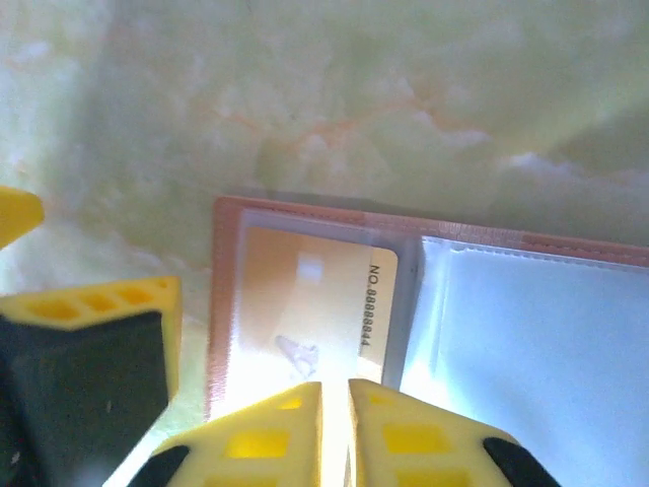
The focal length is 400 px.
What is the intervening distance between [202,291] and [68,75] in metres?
0.12

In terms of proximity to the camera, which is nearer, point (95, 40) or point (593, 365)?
point (593, 365)

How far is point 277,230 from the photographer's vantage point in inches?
5.32

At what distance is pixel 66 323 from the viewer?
0.09 metres

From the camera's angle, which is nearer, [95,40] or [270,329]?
[270,329]

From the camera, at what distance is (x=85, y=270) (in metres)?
0.19

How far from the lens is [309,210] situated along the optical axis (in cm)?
13.2

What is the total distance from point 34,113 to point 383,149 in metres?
0.19

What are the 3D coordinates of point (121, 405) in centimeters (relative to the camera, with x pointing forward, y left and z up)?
(10.5, 5.5, -4.3)

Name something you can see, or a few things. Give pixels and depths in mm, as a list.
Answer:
- gold card [304,294]: 128 mm

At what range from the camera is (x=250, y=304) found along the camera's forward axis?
0.14m

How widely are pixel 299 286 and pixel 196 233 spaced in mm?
54

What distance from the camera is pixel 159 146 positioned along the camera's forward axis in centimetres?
16.1

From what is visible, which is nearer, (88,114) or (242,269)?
(242,269)

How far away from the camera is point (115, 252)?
17.9 cm

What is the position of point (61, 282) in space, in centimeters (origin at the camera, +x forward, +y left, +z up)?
(20.1, 13.7, -2.0)

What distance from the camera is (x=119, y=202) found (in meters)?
0.17

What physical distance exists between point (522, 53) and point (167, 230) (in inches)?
5.49
